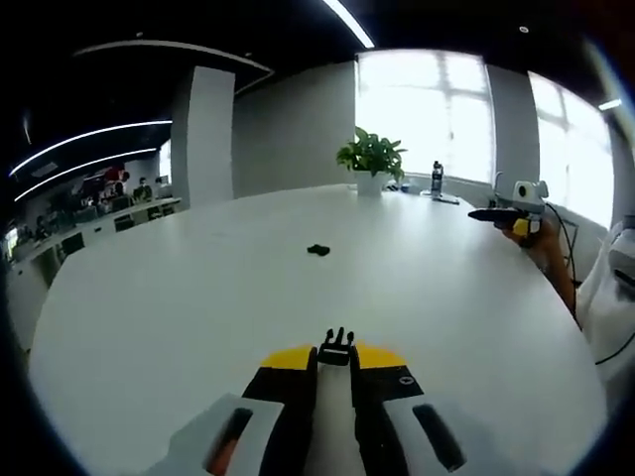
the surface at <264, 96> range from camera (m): 2.58
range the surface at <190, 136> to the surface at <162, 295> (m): 2.68
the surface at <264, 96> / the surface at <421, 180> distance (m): 2.68
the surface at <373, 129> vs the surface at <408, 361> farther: surface at <373, 129>
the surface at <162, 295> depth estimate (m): 0.18
